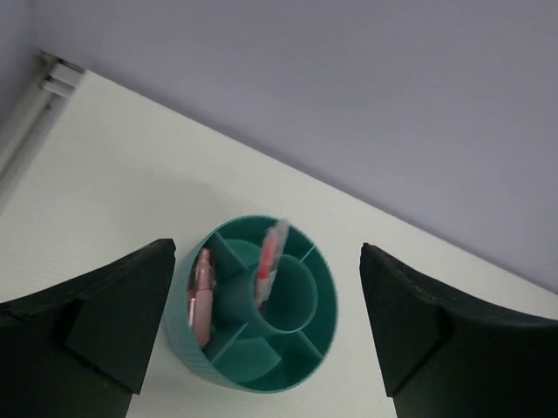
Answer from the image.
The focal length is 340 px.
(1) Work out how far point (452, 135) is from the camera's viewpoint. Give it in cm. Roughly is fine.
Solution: 41 centimetres
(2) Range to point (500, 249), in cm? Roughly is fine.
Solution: 63 centimetres
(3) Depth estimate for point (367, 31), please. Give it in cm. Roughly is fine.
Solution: 31 centimetres
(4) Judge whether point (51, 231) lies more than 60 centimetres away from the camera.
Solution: nope
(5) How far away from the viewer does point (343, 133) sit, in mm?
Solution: 434 millimetres
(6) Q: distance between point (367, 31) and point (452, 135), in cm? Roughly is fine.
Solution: 17 centimetres
